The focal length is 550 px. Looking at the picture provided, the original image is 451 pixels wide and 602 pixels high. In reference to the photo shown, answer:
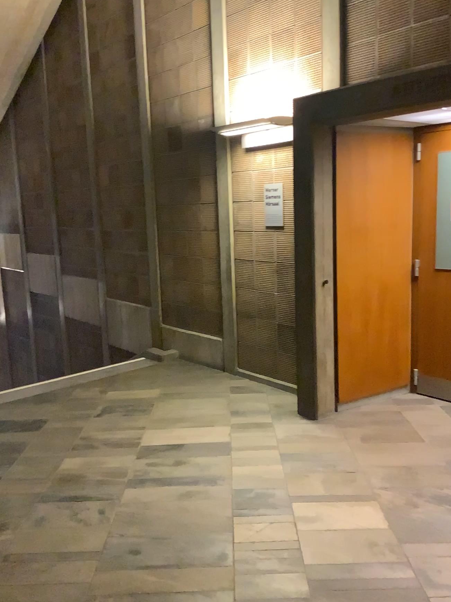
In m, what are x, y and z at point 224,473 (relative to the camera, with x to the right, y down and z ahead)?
(0.00, 1.00, 3.22)

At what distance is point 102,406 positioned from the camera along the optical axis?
442 centimetres

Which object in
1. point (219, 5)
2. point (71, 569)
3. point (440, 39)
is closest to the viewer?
point (71, 569)

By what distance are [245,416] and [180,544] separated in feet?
5.21

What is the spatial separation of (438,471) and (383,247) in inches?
68.1

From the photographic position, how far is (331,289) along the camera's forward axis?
157 inches

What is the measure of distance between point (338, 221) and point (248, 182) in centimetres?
103

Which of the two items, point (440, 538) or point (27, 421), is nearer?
point (440, 538)

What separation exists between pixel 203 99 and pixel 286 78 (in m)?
1.05

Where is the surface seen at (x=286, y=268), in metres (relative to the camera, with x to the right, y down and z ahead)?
(0.50, -0.26, 4.43)

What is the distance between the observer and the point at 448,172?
157 inches

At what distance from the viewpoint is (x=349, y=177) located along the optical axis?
13.0ft

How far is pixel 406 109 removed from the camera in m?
3.15

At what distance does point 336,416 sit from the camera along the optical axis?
4.05 meters

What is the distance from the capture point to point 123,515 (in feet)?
9.25

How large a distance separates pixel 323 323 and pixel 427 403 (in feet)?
3.51

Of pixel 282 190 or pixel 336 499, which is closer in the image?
pixel 336 499

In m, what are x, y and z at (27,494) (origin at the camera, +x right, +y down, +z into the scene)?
(-1.09, 1.06, 3.07)

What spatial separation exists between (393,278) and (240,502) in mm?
2257

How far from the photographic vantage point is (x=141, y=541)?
2.60m

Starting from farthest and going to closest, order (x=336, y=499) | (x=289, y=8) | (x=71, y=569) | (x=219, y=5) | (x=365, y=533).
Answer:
(x=219, y=5) > (x=289, y=8) > (x=336, y=499) > (x=365, y=533) > (x=71, y=569)

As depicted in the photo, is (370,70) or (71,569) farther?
(370,70)

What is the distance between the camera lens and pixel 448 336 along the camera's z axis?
4.16 m
